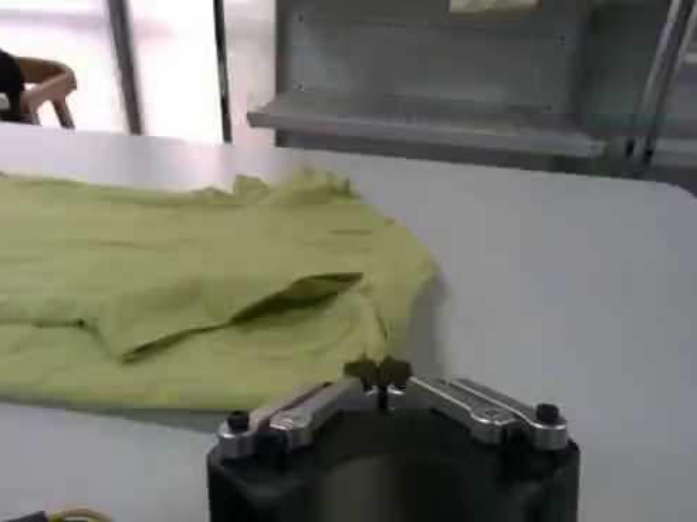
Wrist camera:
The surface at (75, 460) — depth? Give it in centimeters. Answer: Looks like 21.3 cm.
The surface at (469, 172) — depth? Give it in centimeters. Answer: Looks like 63.4 cm.
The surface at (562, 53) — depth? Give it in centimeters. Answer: Looks like 137.0 cm.
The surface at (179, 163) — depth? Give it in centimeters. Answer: Looks like 61.4 cm.
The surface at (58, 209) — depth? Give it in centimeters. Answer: Looks like 45.9 cm.
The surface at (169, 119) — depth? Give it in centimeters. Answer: Looks like 191.1 cm.
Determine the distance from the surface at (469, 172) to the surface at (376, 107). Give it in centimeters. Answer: Around 78.8 cm, point to point.
